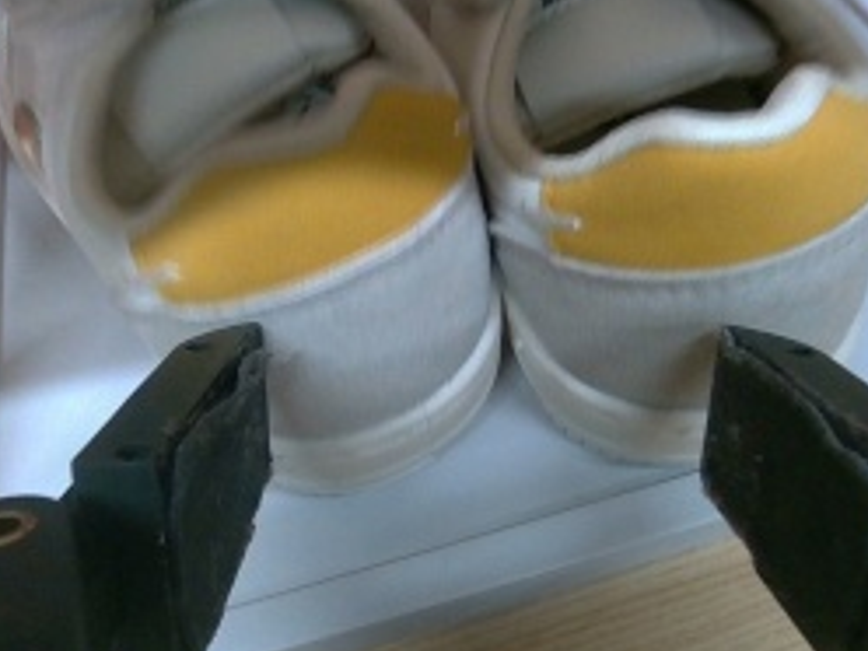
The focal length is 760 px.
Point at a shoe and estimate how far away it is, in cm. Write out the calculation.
Position in the image: (232, 117)
Opposite edges: (110, 283), (433, 50)
Size in the image = sqrt((433 - 110)**2 + (283 - 50)**2) = 398 px
Real size ~ 4.9 cm
Distance = focal length * real size / size in the image = 760 * 4.9 / 398 = 9.4 cm
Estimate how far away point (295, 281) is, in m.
0.083
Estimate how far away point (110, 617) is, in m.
0.068
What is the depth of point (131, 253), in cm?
8.4
